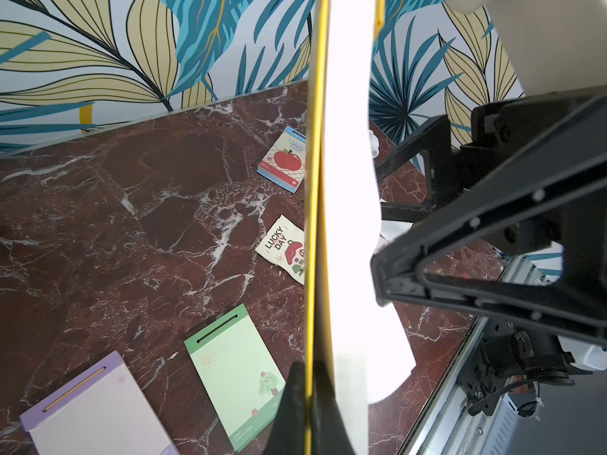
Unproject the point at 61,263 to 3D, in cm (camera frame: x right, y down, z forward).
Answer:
(-34.4, 4.8, 36.5)

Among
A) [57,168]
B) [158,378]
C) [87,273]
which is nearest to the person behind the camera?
[158,378]

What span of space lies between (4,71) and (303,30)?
57.8 centimetres

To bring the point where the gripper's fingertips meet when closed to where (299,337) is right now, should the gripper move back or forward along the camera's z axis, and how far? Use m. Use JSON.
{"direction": "forward", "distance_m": 0.318}

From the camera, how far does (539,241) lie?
0.116 meters

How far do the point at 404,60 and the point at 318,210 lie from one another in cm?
78.3

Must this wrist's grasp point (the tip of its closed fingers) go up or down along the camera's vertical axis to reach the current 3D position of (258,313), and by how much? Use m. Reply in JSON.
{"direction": "down", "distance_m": 0.079}

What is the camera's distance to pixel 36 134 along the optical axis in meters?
0.439

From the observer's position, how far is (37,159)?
422 millimetres

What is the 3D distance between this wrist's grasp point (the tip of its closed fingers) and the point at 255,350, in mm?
309

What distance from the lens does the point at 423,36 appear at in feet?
2.049

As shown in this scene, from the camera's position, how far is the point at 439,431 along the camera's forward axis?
408mm

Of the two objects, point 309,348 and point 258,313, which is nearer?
point 309,348

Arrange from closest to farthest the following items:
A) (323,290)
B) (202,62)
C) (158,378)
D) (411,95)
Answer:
(323,290) < (158,378) < (202,62) < (411,95)

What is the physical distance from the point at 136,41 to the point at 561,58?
0.567 meters

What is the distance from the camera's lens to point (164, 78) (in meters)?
0.513

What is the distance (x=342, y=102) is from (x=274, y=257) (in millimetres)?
406

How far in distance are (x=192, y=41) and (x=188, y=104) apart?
128mm

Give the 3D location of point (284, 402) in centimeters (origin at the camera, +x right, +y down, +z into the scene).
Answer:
(-0.5, 4.7, 7.3)

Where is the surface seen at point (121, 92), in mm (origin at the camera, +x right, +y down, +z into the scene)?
(-340, -237, 480)

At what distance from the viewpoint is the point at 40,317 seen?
0.332 m

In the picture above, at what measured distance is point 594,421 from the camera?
1.615ft

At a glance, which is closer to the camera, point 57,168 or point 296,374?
point 296,374

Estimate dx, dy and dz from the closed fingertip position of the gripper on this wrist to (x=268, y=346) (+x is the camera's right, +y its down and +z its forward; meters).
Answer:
(-0.055, 0.121, 0.298)

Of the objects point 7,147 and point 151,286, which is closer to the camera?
point 151,286

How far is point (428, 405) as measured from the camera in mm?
433

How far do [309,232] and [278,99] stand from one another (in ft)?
2.225
